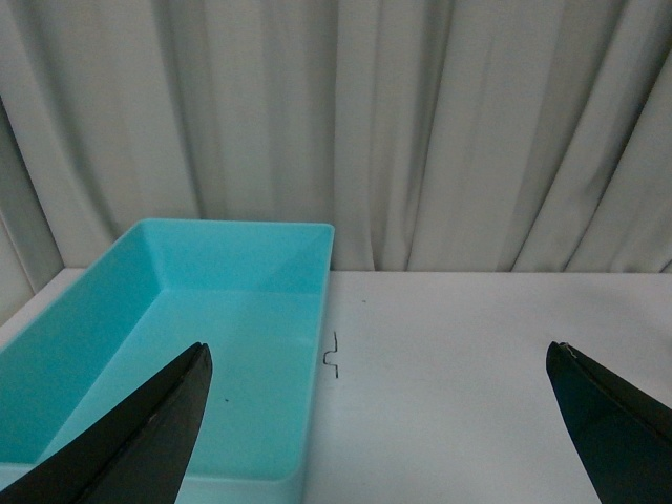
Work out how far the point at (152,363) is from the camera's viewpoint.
About 44.8cm.
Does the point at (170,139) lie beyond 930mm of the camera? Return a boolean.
False
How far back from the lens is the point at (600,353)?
About 47.0cm.
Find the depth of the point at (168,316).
About 51.6cm.
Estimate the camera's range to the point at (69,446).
About 6.6cm.
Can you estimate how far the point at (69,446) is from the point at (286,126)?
About 46.6cm.
